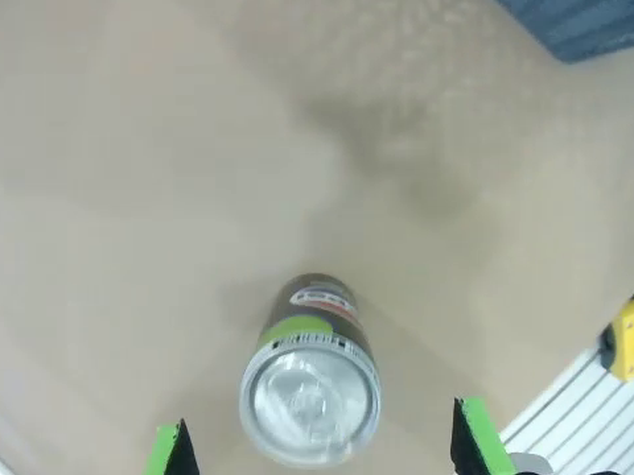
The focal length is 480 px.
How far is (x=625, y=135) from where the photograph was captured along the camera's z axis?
293mm

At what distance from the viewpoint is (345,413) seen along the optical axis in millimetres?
168

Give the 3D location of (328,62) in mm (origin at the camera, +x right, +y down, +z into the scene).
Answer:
(7, -112, 292)

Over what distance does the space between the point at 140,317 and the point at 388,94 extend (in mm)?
222

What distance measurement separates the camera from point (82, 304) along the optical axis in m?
0.310

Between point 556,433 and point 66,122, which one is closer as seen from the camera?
point 66,122

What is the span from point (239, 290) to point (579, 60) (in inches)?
10.84

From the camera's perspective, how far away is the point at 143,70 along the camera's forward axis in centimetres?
29.3

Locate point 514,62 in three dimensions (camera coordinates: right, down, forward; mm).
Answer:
(132, -120, 290)

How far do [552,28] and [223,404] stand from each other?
1.100ft

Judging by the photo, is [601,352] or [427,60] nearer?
[427,60]

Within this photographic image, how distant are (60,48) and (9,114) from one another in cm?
6.1

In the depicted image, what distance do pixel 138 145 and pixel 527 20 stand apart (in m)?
0.271

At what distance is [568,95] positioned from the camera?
11.47 inches

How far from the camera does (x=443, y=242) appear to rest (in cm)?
30.3

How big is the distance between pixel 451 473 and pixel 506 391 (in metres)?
0.077

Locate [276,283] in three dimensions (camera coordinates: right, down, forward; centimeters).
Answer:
(-2.6, 2.9, 30.7)

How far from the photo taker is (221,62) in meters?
0.292

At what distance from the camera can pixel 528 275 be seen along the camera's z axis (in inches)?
11.99

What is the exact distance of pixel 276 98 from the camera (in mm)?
294

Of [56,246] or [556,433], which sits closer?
[56,246]
